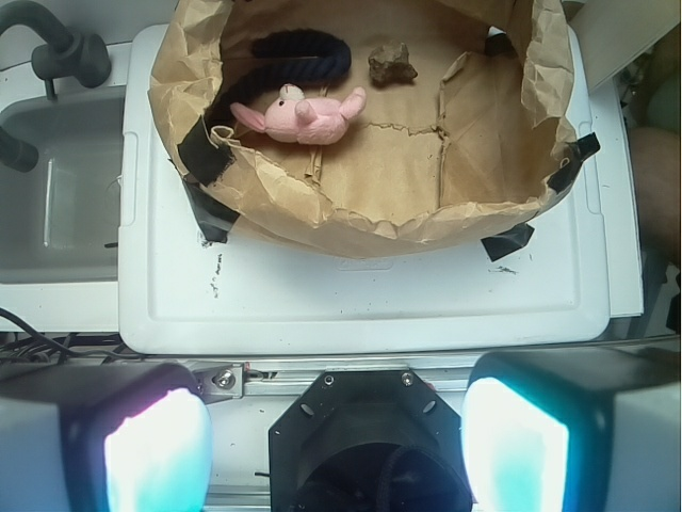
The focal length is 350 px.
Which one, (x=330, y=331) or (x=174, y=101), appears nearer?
(x=174, y=101)

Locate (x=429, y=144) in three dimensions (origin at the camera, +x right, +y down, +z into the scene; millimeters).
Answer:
(92, -101, 302)

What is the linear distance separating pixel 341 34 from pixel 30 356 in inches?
16.01

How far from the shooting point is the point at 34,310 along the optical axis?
0.32 metres

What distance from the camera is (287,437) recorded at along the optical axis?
268mm

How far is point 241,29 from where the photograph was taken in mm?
276

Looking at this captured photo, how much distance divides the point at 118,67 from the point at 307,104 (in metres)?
0.22

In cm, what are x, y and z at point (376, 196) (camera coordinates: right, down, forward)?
(4.4, -5.5, 29.8)

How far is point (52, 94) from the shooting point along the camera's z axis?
0.32 meters

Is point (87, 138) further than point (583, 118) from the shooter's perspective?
Yes

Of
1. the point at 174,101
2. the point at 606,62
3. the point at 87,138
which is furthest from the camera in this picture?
the point at 87,138

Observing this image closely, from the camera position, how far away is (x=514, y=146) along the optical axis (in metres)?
0.29

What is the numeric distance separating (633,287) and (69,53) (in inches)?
21.21

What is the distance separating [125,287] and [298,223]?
20.9 cm

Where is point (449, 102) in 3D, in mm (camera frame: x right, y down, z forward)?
(108, -137, 297)

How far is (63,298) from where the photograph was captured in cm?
31.6

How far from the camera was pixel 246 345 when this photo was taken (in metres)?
0.29

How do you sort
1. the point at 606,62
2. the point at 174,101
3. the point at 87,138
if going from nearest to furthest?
the point at 174,101
the point at 606,62
the point at 87,138

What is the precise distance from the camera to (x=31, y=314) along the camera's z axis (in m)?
0.32

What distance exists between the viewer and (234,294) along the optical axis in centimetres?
29.6

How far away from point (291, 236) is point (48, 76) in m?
0.31

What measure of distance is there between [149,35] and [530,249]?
397mm
